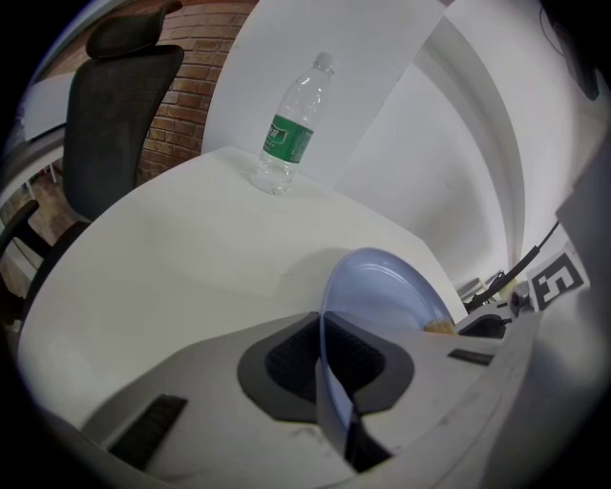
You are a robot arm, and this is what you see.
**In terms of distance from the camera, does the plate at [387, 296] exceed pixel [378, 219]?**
nope

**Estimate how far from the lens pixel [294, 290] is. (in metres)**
0.136 m

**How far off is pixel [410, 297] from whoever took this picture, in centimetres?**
18.6 cm

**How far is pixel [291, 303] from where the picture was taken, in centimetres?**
12.6 cm

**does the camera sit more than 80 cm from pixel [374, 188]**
nope

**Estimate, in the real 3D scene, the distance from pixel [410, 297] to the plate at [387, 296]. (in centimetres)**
5.6 cm

